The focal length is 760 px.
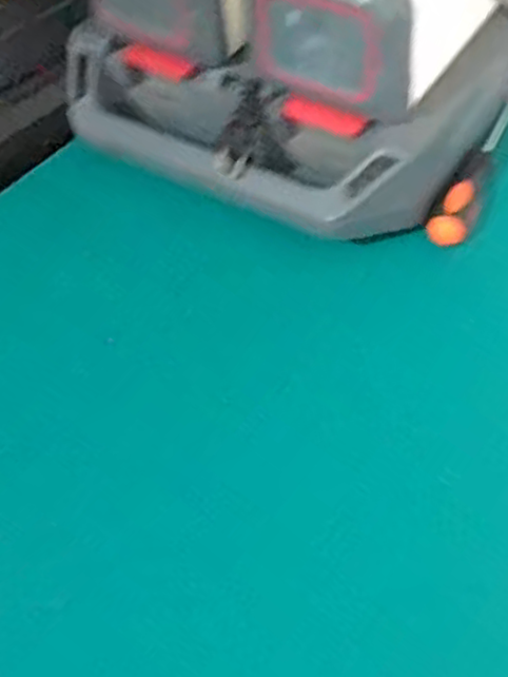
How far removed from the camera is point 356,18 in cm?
41.0

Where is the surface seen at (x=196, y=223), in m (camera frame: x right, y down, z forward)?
(-0.040, -0.084, 0.550)

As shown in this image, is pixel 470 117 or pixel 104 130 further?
pixel 104 130

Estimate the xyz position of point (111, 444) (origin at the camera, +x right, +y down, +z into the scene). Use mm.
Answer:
(-107, 80, 623)

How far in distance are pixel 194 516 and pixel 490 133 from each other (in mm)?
380

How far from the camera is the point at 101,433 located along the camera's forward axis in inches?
24.35

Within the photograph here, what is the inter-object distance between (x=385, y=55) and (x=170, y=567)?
1.351 ft

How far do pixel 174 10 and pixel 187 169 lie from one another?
4.15 inches

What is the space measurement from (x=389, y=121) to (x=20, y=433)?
1.128 ft

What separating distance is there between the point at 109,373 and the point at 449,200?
0.293 m

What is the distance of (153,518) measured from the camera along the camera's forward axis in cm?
64.7

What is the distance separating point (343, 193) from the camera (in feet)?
1.501

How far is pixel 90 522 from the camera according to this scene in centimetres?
62.5

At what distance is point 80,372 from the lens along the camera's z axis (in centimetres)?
60.4

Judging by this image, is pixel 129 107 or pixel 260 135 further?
pixel 129 107

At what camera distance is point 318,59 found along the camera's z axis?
442 mm

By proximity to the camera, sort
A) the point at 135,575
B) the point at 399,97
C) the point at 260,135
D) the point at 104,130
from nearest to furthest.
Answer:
the point at 399,97
the point at 260,135
the point at 104,130
the point at 135,575

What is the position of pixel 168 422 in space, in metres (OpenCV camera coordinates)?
(-0.065, 0.065, 0.631)

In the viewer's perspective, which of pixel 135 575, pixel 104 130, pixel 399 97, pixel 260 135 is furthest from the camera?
pixel 135 575

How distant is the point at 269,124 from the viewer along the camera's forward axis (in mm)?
494

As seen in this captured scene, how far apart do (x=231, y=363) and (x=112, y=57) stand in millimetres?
241

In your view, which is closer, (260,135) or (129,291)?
(260,135)

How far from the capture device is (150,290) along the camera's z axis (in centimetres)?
57.3
